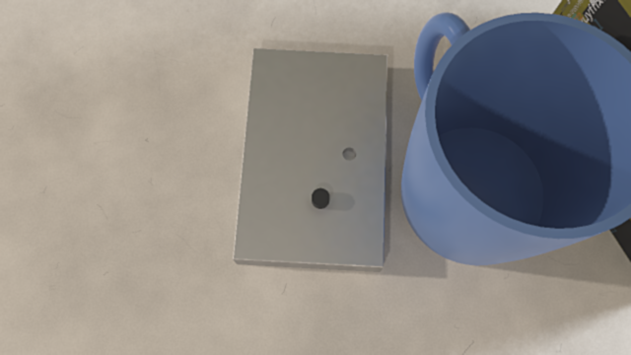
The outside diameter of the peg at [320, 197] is 0.9 cm.
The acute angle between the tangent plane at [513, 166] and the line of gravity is 90°.
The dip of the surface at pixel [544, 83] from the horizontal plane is 87°.
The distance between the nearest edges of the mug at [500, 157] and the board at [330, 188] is 0.9 cm.
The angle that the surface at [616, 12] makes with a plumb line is 0°.
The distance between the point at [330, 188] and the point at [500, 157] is 9.5 cm.
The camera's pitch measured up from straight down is 17°.
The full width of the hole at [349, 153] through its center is 0.7 cm.
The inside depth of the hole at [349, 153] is 0.6 cm.
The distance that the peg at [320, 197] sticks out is 0.6 cm.
